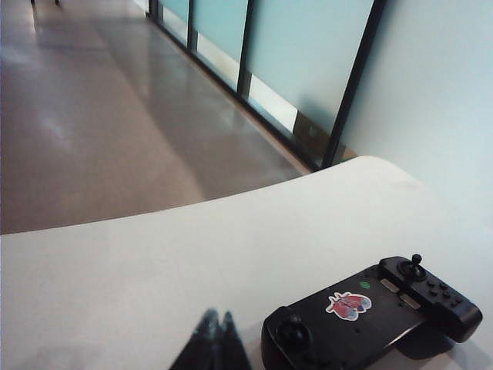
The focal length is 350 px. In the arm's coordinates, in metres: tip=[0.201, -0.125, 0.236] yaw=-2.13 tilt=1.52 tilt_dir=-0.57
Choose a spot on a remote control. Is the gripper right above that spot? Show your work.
Remote control: pixel (370, 316)
Spot straight below the gripper: below the image
Error right in the image ≈ 0.145 m
Error up in the image ≈ 0.163 m
Image right, in the arm's axes = (cos(yaw), sin(yaw)) = (cos(-2.13), sin(-2.13)) = (-0.531, -0.848)
Image up, in the arm's axes = (-sin(yaw), cos(yaw)) = (0.848, -0.531)
Move = error right × image right + error up × image up = 0.145 × (-0.531, -0.848) + 0.163 × (0.848, -0.531) = (0.061, -0.210) m
Goal = tip + move = (0.201, -0.125) + (0.061, -0.210) = (0.262, -0.335) m
Length of the move = √(0.061² + (-0.210)²) = 0.219 m
Lined up (within 0.02 m)? 0.219 ≥ 0.02, so no
